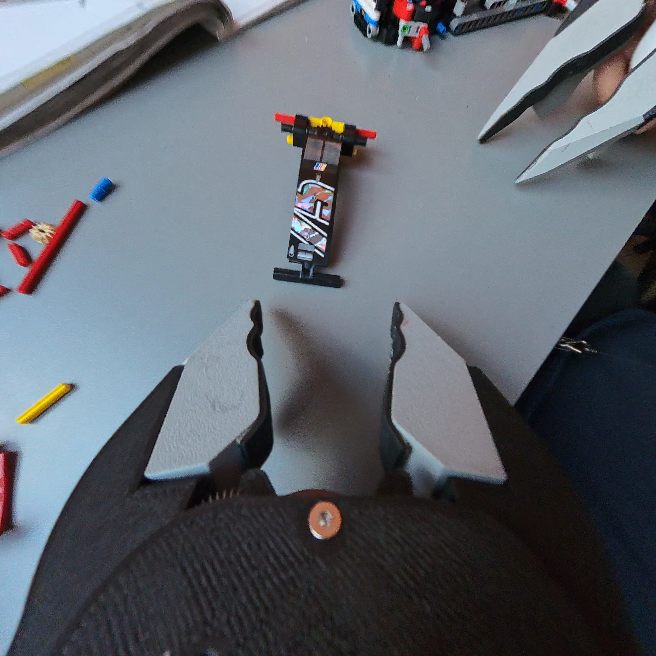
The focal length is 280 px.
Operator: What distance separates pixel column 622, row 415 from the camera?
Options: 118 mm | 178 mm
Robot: 178 mm
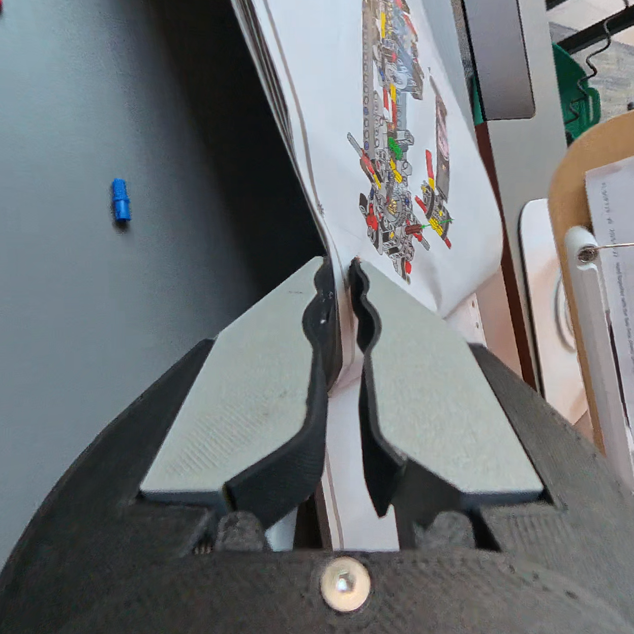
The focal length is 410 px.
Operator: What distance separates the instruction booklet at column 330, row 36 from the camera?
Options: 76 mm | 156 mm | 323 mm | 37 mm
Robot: 156 mm
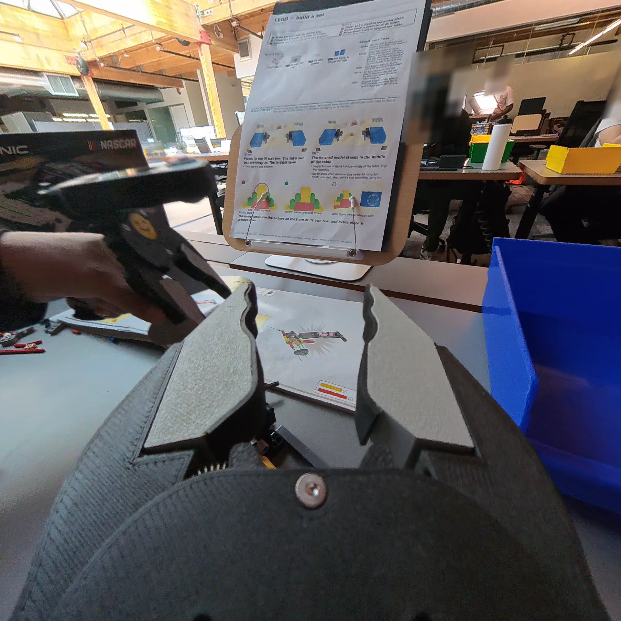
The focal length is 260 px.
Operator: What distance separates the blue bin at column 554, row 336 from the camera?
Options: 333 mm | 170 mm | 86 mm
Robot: 333 mm
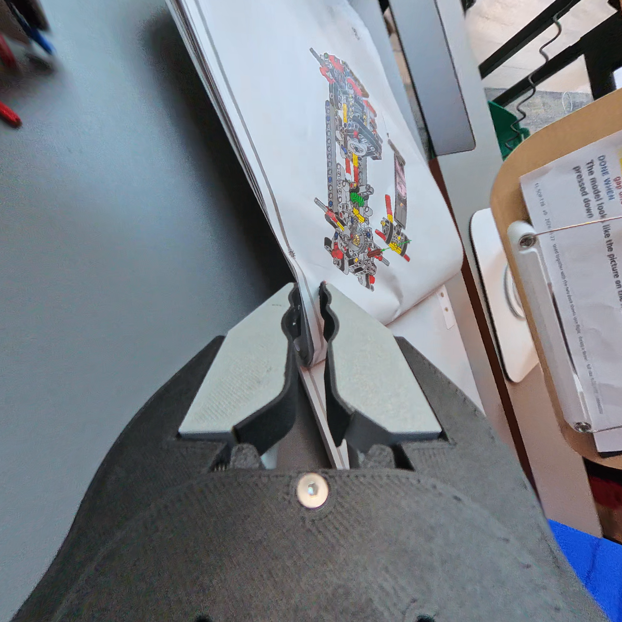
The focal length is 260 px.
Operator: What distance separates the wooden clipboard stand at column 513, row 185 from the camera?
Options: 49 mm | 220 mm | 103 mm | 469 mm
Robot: 220 mm
